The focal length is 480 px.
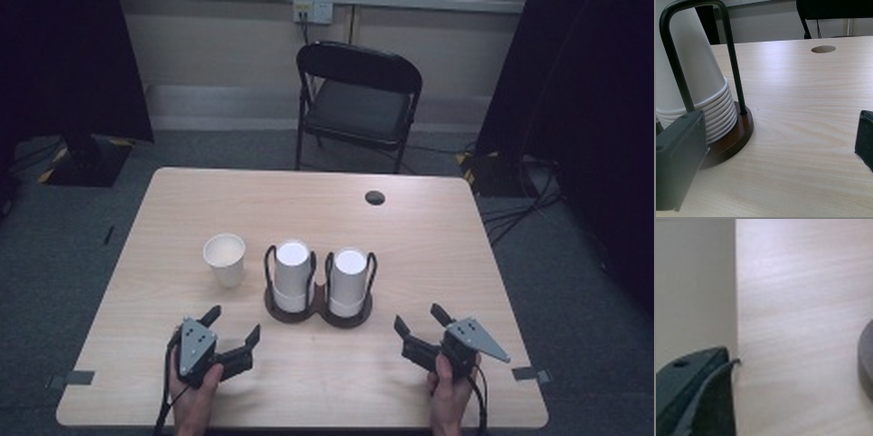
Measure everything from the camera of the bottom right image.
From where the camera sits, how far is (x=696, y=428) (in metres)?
0.079

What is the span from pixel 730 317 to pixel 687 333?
0.067 feet

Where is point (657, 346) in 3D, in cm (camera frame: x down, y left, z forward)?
(0.7, 3.8, 19.0)

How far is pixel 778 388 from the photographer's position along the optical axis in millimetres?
221

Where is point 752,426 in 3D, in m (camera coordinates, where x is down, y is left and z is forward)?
(0.041, 0.004, 0.202)

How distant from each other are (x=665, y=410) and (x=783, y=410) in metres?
0.137

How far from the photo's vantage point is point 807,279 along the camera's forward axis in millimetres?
313

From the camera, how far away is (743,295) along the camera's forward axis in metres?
0.301

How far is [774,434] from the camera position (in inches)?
7.70

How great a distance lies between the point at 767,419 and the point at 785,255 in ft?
0.566

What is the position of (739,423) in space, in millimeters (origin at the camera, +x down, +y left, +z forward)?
(40, 10, 204)

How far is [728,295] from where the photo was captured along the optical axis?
7.80 inches

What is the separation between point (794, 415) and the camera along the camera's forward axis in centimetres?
20.4

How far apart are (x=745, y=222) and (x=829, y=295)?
0.489 feet

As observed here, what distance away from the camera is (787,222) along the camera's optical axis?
408mm

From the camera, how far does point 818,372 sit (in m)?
0.228
